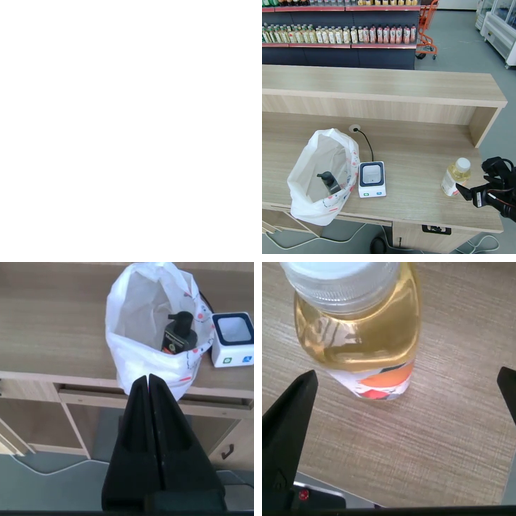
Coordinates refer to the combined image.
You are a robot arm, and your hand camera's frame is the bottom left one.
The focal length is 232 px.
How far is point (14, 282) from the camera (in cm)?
72.4
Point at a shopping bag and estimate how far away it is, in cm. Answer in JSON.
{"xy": [130, 351], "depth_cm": 44.1}
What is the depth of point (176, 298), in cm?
59.0
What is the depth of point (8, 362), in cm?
53.6
